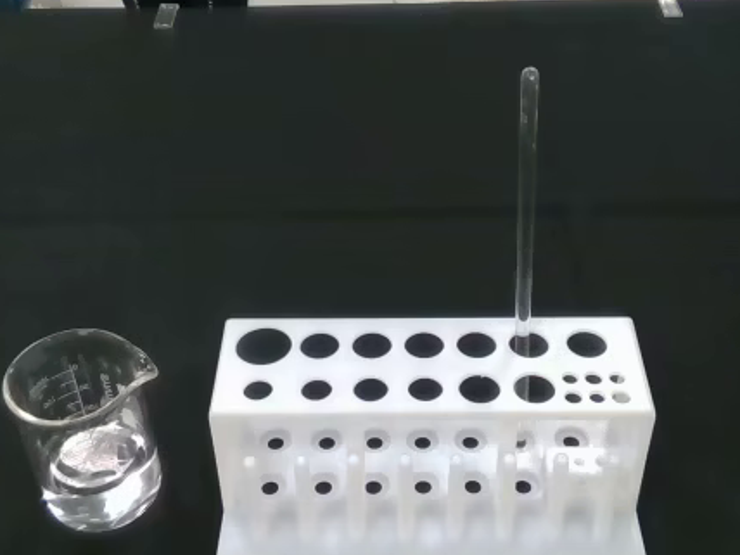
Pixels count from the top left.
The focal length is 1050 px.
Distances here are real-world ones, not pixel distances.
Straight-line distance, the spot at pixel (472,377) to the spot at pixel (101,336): 20.1 cm.
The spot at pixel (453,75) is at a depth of 95.2 cm.
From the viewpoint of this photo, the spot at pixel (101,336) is 57.7 cm away.
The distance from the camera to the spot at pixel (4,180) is 84.5 cm.
